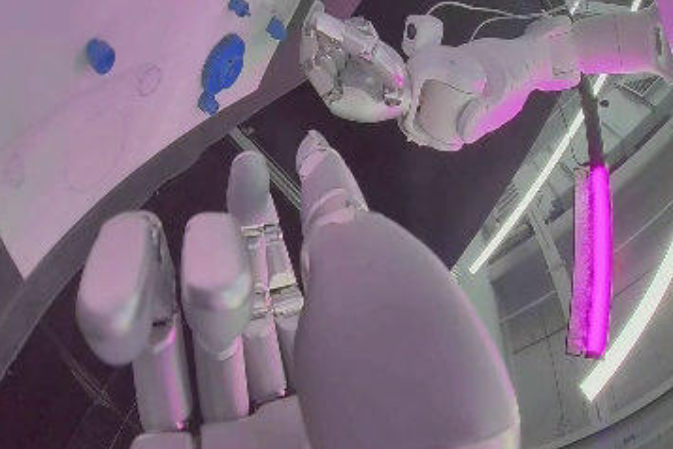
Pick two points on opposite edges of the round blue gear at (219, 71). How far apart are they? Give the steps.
Actual span ≈ 5.9 cm
Edge pixels: (209, 93), (237, 37)
Span in pixels = √((237 - 209)² + (93 - 37)²) = 63 px
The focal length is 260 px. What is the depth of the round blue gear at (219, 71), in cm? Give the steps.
Distance from the camera = focal length × actual span / span in pixels = 260 × 5.9 / 63 = 24.3 cm
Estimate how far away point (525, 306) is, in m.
2.619
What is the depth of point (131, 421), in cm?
51.0
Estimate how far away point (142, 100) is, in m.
0.174
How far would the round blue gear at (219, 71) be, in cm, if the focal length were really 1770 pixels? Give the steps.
Distance from the camera = focal length × actual span / span in pixels = 1770 × 5.9 / 63 = 165.8 cm
